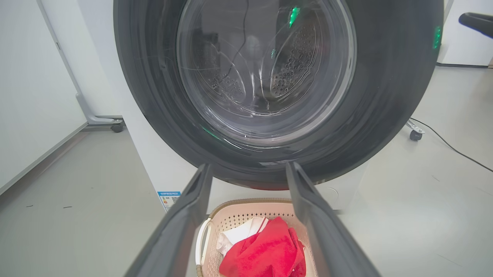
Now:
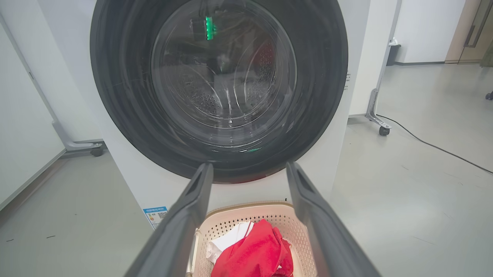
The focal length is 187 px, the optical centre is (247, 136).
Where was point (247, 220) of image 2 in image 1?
[262, 215]
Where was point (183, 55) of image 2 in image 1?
[211, 32]
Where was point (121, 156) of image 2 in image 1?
[139, 136]
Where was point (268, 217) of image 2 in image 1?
[284, 215]
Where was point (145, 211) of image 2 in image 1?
[159, 193]
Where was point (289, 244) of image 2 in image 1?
[303, 245]
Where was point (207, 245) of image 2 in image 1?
[218, 236]
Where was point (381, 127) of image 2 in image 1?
[413, 132]
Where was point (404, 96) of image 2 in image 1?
[439, 100]
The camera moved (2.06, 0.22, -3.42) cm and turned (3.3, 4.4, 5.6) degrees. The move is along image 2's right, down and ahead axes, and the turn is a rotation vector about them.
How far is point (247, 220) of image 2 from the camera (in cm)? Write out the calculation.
Match in image 1: (262, 215)
Lens distortion: small
Corrected for the turn = (262, 215) rotated by (-3.3, -4.4, -5.6) degrees = (256, 226)
Shift in x = 256 - 247 = 9 px, too small to triangulate
Depth ≈ 50.1 cm
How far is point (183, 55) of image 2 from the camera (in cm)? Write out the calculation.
Match in image 1: (211, 32)
Lens distortion: small
Corrected for the turn = (211, 32) rotated by (-3.3, -4.4, -5.6) degrees = (188, 48)
Shift in y = 48 - 55 = -7 px, too small to triangulate
Depth ≈ 37.0 cm
